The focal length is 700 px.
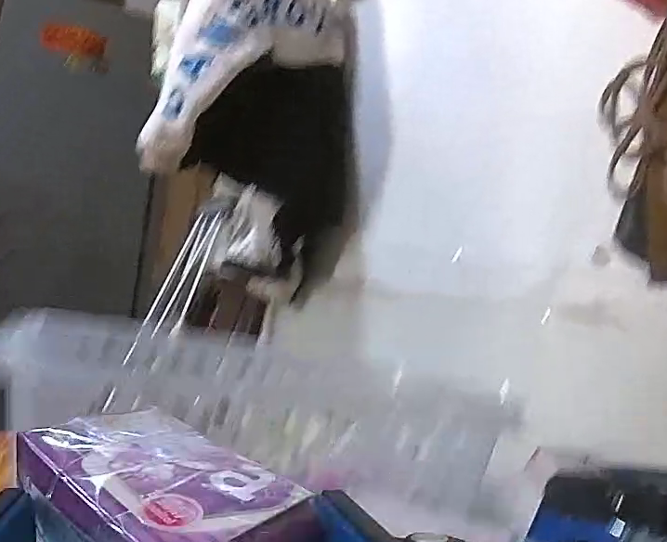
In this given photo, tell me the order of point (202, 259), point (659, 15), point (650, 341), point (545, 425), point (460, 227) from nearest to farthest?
point (659, 15)
point (650, 341)
point (545, 425)
point (460, 227)
point (202, 259)

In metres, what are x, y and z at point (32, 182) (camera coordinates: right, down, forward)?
(-1.152, -0.367, 2.509)

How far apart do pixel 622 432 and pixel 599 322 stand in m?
0.160

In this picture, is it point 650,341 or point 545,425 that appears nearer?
point 650,341

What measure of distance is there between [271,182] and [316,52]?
0.364m

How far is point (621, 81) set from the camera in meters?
0.744

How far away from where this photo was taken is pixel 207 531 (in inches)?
4.89

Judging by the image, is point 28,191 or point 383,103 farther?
point 28,191

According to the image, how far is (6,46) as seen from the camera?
95.24 inches

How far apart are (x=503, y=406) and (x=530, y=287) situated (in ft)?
2.452

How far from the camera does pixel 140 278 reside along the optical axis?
9.134 feet

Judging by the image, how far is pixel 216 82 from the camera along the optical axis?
127.8 centimetres

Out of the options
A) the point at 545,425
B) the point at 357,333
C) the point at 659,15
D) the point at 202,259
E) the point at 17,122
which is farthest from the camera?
the point at 17,122

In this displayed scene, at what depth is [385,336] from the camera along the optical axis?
137.2 centimetres

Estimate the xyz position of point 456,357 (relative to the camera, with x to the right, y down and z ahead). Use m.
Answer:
(0.217, 0.145, 1.190)

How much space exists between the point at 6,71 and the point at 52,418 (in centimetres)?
257.0

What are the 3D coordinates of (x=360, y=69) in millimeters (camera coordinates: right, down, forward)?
(78, -468, 1573)

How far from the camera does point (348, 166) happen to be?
155.9 centimetres

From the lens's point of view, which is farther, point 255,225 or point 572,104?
point 255,225

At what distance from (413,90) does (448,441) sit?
1.155 meters

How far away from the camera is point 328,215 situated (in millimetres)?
1522

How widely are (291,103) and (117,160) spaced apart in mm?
1455

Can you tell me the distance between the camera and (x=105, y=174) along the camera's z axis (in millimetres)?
2684
